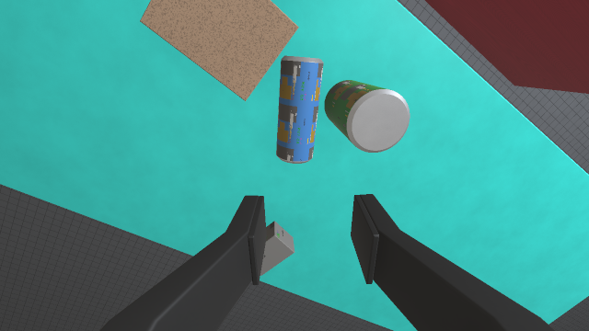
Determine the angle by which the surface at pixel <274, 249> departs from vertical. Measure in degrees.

90

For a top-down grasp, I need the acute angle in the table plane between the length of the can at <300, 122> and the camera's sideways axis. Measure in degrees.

86

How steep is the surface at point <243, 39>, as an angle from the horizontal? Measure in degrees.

0

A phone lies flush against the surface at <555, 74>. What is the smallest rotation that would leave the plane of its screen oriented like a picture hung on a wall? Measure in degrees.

0

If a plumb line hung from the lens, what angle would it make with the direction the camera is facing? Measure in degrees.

24

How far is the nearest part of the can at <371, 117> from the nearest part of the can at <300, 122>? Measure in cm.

1.3

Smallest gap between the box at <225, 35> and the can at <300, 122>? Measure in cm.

0.5

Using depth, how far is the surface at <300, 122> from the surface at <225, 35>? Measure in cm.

12.7

